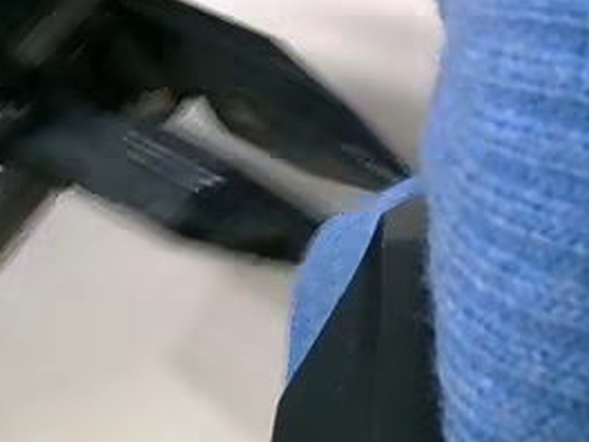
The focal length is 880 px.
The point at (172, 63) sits 18.0 centimeters from the camera.
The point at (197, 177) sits 16.3 centimeters from the camera.
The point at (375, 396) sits 6.5 centimeters from the camera.
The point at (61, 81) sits 18.6 centimeters from the camera.
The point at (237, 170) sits 16.2 centimeters from the camera.
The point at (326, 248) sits 9.7 centimeters from the camera.
